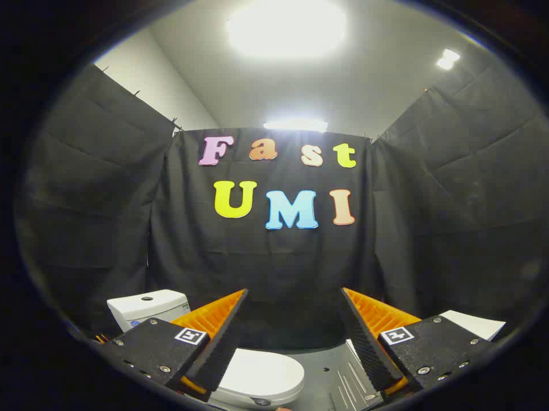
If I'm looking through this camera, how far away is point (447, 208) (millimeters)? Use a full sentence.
From where the picture was taken, point (447, 208) is about 547 mm away.

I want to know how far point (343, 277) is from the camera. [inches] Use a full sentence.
Point (343, 277) is at a depth of 42.0 in.

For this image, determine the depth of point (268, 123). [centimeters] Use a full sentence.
Relative to the camera, point (268, 123) sits at a depth of 318.9 cm.

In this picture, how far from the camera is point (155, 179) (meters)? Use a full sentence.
The distance from the camera to point (155, 179) is 1.326 m.

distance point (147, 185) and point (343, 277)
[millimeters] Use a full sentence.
The actual distance between point (147, 185) and point (343, 277) is close to 1632 mm.

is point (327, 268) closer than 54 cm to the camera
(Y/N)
N.

